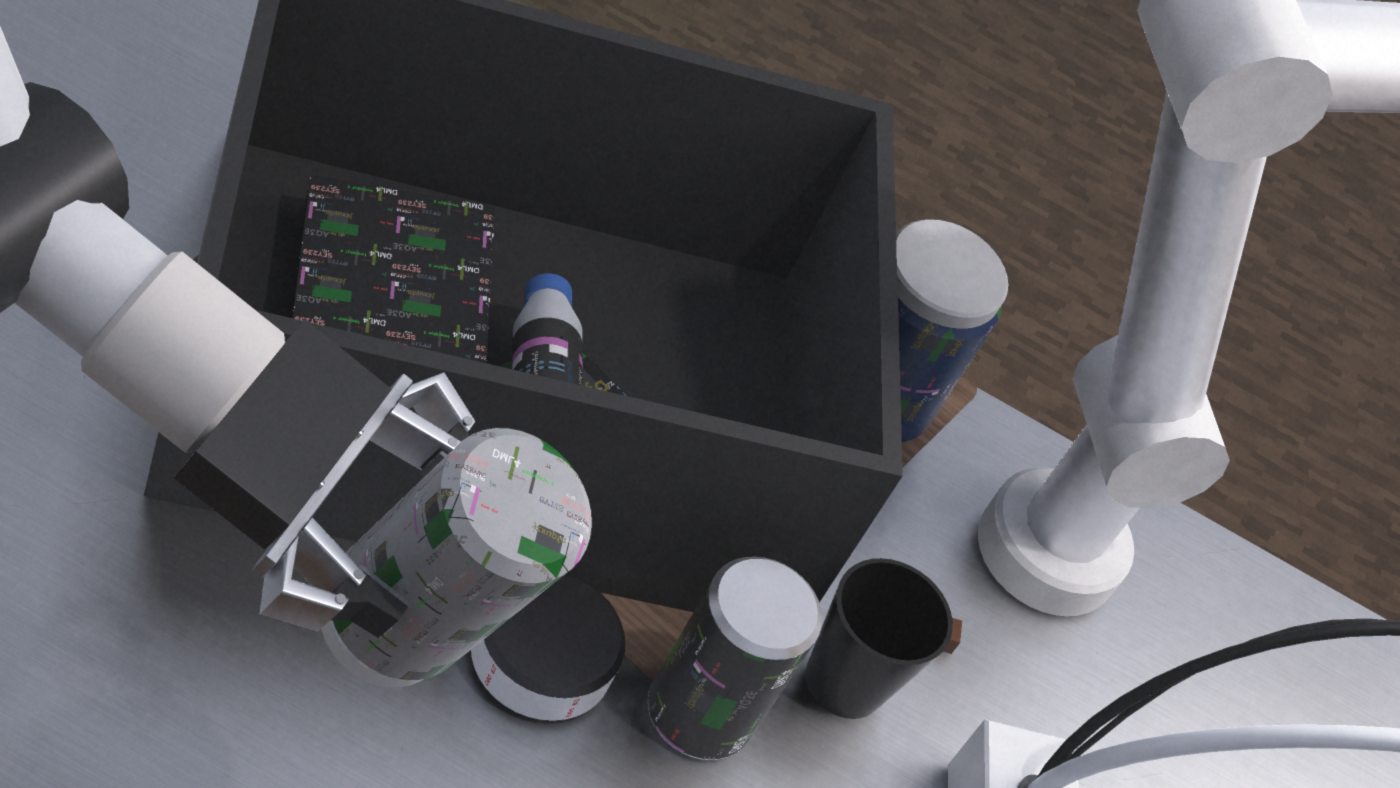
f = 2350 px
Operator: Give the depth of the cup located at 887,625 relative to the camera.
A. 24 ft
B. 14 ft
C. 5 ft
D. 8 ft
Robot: C. 5 ft
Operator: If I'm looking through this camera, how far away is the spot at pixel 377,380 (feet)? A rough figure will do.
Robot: 3 ft
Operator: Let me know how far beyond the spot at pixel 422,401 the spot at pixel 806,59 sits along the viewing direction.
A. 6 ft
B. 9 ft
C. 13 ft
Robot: A. 6 ft
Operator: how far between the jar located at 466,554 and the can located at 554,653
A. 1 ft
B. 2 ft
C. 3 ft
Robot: A. 1 ft
